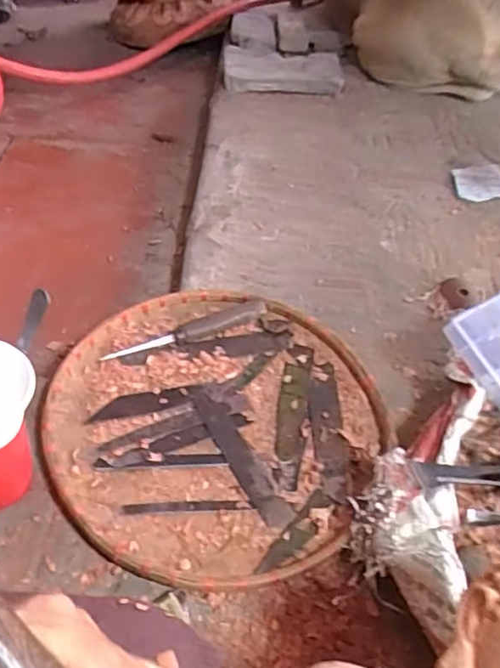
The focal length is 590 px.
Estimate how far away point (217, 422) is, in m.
0.508
